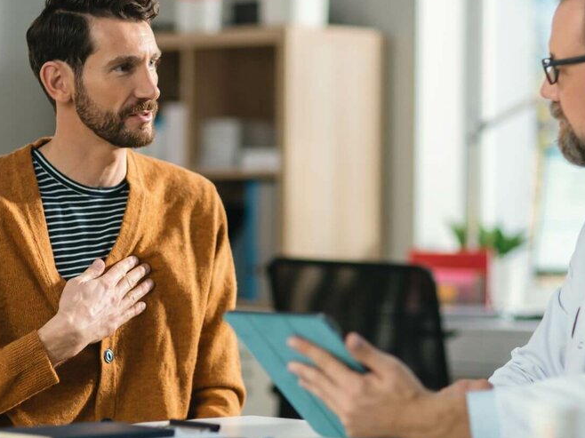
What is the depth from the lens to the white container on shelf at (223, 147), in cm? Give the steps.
Opposite edges: (220, 117), (220, 171)
Actual size across the view ≈ 17.2 cm
Size in the image = 171 - 117 = 54 px
Focal length ≈ 1390 px
Depth = focal length * actual size / size in the image = 1390 * 17.2 / 54 = 442.7 cm
